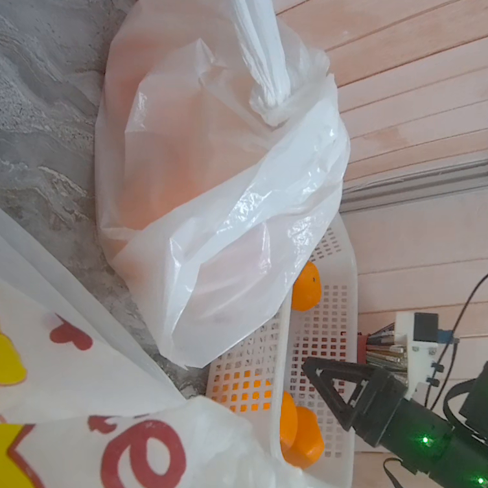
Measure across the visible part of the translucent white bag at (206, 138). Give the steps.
True size ≈ 23.6 cm
Edge pixels: (135, 4), (288, 290)
Size in the image = √((288 - 135)² + (290 - 4)²) = 324 px
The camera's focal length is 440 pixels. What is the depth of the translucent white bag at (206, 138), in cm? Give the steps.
Distance = focal length × true size / size in the image = 440 × 23.6 / 324 = 32.0 cm
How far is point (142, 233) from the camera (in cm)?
29.1
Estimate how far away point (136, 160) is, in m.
0.323
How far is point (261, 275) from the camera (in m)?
0.325
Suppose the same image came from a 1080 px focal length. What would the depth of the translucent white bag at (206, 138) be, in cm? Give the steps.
Distance = focal length × true size / size in the image = 1080 × 23.6 / 324 = 78.7 cm
